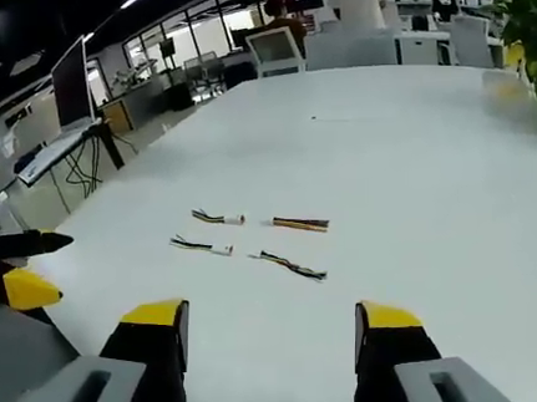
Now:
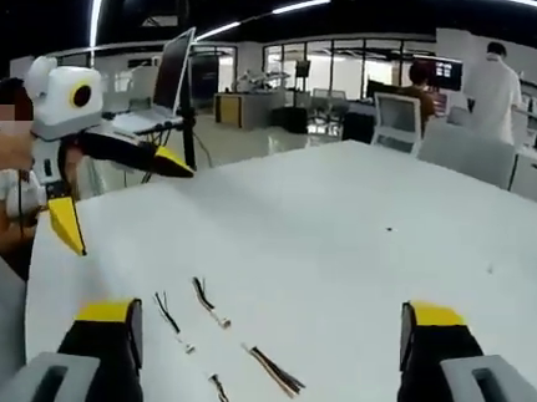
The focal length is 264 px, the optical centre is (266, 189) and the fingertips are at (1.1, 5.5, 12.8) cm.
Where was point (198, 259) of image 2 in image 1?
[185, 201]
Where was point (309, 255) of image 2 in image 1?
[265, 157]
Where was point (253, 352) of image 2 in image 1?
[275, 222]
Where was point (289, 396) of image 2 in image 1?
[321, 232]
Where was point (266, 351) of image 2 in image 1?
[282, 217]
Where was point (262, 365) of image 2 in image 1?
[286, 226]
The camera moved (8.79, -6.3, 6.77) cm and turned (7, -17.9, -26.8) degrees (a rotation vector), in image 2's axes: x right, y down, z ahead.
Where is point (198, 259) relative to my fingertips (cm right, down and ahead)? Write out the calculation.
Match in image 1: (185, 201)
Lens distortion: small
Corrected for the turn = (185, 201) rotated by (-7, 17.9, 26.8) degrees = (263, 214)
Parallax in x = 263 - 198 = 65 px
Pixels from centre = 263 - 266 = -3 px
Depth = (focal length * move right - pixels from centre * move ahead) / parallax = (264 * 8.79 - (-3) * 6.77) / 65 = (2320.56 - (-20.31)) / 65 = 2340.87 / 65 = 36.0 cm
Right of the camera ~ -9.6 cm
Down from the camera ~ 10.0 cm
Offset = (right, down, depth) - fingertips = (-9.6, 10.0, 36.0) - (1.1, 5.5, 12.8) = (-10.7, 4.5, 23.2) cm
Would the fingertips close on that exact spot? no
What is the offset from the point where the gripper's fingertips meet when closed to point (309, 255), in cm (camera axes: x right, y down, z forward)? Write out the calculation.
Match in image 1: (265, 157)
Lens distortion: small
Corrected for the turn = (265, 157) rotated by (-7, 17.9, 26.8) degrees = (355, 211)
Parallax in x = 355 - 309 = 46 px
Pixels from centre = 355 - 266 = 89 px
Depth = (focal length * move right - pixels from centre * move ahead) / parallax = (264 * 8.79 - 89 * 6.77) / 46 = (2320.56 - 602.53) / 46 = 1718.03 / 46 = 37.3 cm
Right of the camera ~ 6.4 cm
Down from the camera ~ 9.7 cm
Offset = (right, down, depth) - fingertips = (6.4, 9.7, 37.3) - (1.1, 5.5, 12.8) = (5.3, 4.2, 24.5) cm
Would the fingertips close on that exact spot? no
